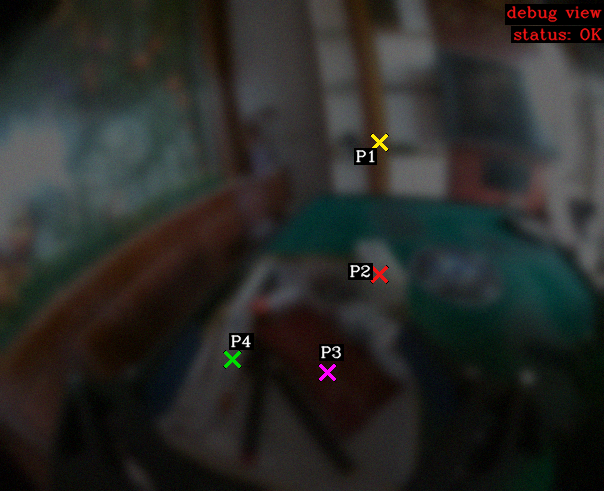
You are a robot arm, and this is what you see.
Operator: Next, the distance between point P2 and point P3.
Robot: 12.3 cm
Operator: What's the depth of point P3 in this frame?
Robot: 20.6 cm
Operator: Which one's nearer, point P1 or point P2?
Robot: point P2
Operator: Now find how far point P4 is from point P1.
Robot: 161.7 cm
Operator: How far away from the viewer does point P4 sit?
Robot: 23.3 cm
